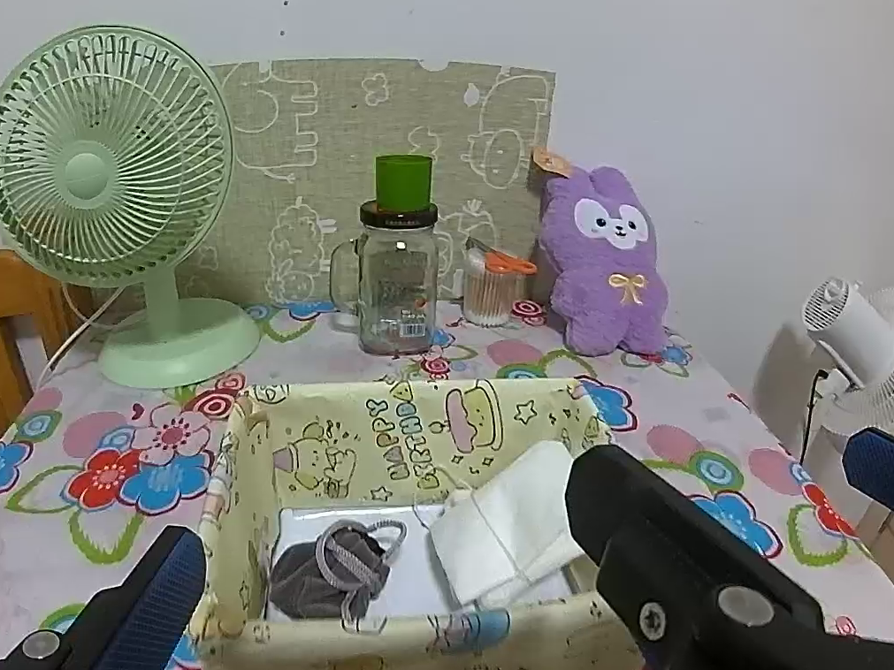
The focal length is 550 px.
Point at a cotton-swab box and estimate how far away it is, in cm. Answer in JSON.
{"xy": [489, 287], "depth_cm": 56.8}
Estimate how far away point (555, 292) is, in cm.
55.9
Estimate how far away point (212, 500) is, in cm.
21.5
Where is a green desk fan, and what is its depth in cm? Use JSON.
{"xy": [108, 189], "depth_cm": 33.3}
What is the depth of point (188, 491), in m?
0.355
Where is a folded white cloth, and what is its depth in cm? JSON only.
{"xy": [510, 529], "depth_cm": 26.6}
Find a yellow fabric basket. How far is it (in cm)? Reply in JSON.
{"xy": [401, 666], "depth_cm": 17.8}
